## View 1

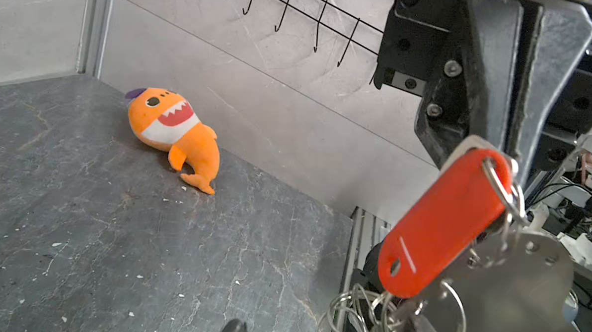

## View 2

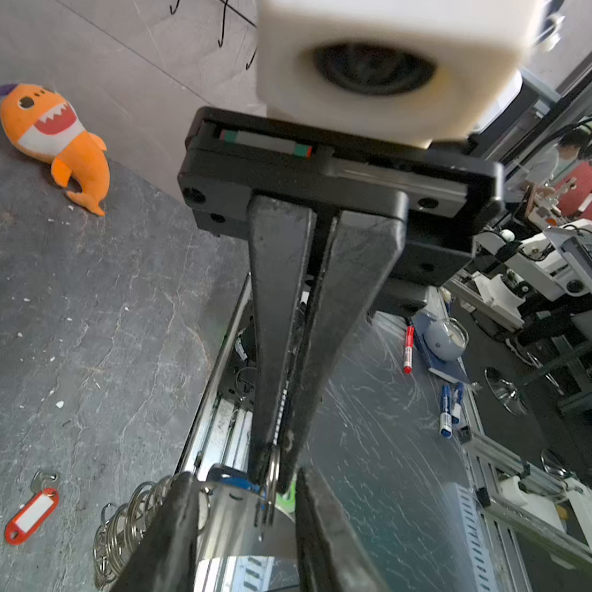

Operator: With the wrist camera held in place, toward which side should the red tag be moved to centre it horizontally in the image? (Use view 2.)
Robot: right
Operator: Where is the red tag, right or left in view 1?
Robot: right
